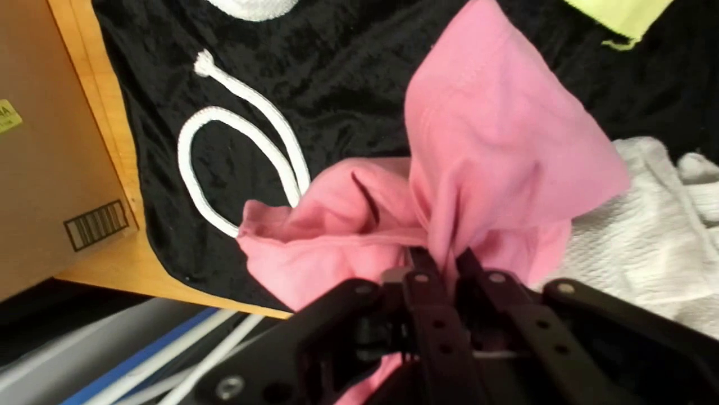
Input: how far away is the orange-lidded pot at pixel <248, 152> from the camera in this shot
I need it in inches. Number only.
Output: orange-lidded pot not visible
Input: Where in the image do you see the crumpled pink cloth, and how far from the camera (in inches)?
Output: <488, 135>, 5.7 inches
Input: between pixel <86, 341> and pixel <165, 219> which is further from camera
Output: pixel <86, 341>
